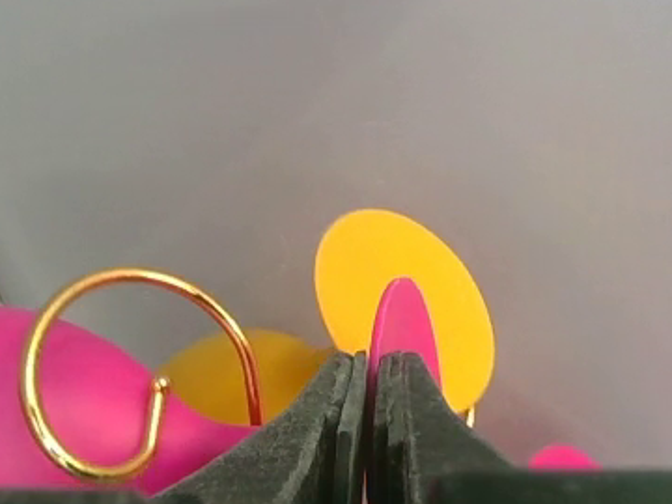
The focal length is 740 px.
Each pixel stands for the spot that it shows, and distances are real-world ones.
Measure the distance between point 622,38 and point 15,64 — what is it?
377 mm

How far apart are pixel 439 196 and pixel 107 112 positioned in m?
0.219

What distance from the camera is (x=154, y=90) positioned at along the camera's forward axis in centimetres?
40.6

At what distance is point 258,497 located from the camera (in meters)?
0.073

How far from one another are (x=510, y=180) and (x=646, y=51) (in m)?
0.070

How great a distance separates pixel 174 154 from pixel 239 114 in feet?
0.185

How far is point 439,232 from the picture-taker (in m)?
0.317

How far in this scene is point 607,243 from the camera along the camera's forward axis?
27.2cm

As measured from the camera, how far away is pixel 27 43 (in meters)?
0.465

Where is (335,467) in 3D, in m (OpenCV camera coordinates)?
(0.000, 0.031, 0.103)

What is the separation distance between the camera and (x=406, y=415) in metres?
0.103

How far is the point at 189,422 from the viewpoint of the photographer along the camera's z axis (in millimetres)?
185

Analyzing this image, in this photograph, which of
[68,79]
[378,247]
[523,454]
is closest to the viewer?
[378,247]

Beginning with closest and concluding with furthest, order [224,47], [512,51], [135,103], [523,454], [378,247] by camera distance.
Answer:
[378,247] → [512,51] → [523,454] → [224,47] → [135,103]

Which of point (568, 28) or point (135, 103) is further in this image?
point (135, 103)

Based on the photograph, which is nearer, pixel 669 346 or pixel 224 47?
pixel 669 346

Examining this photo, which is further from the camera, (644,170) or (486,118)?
(486,118)

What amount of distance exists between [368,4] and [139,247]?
0.702ft

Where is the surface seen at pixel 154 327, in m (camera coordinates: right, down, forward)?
(-0.110, 0.046, 0.459)

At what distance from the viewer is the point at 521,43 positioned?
0.273 m

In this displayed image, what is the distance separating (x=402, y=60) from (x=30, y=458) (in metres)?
0.210

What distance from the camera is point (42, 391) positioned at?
0.565 feet

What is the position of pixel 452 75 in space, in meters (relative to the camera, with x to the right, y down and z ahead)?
(0.047, -0.071, 0.294)
